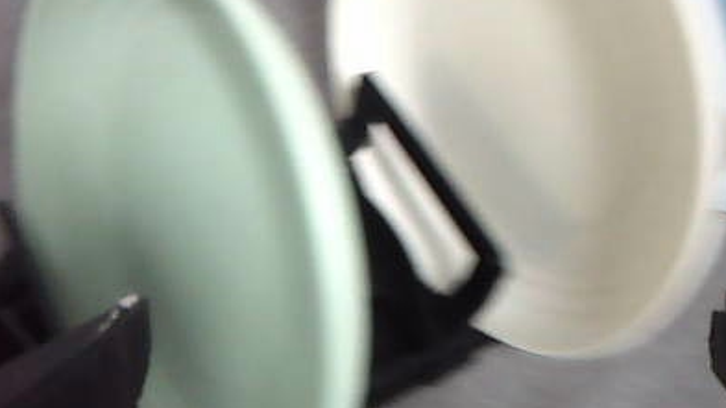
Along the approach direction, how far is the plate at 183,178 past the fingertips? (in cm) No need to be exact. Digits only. 14
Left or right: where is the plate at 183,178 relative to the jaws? left
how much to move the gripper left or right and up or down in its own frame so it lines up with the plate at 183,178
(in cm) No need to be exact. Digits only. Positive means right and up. (-8, -3)
